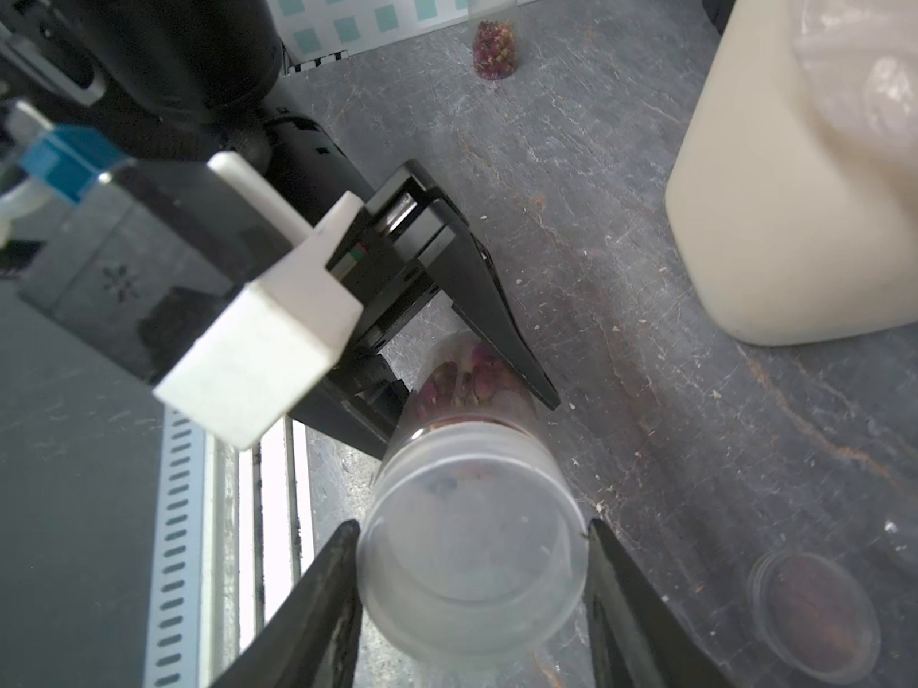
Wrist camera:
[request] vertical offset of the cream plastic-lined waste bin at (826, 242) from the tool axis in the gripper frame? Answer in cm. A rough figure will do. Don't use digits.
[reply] four centimetres up
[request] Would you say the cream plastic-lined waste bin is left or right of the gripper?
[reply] right
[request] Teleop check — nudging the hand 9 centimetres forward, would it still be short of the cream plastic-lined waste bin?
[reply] yes
